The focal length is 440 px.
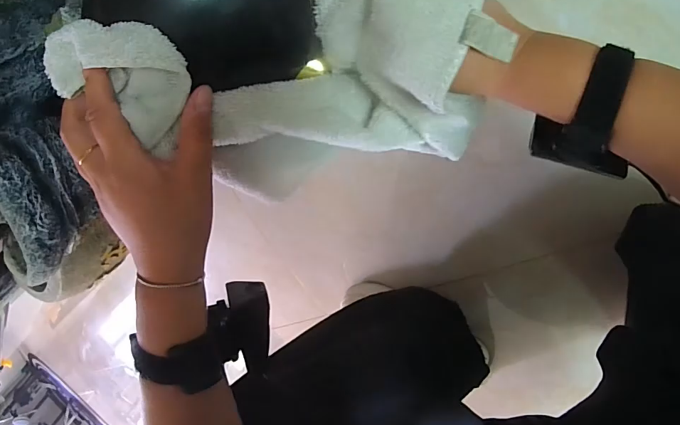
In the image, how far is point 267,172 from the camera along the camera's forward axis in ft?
1.037

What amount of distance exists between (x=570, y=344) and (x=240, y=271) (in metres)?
0.641

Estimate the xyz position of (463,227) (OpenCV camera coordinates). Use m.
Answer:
(0.171, 0.019, 0.593)

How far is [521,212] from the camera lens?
54.0cm

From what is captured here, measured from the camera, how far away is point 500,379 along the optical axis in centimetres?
70.2

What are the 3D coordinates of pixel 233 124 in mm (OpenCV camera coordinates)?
(-66, -55, 261)

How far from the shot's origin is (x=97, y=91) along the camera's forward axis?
0.221m

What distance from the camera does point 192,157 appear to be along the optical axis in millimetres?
249

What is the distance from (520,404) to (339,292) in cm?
39.5

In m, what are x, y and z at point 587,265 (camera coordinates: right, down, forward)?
(0.336, 0.065, 0.526)

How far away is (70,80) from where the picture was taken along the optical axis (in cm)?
22.4

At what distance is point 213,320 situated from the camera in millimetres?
289

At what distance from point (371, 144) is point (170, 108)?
0.128 meters

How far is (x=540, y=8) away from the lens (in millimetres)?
387

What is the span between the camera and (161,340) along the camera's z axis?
260 millimetres
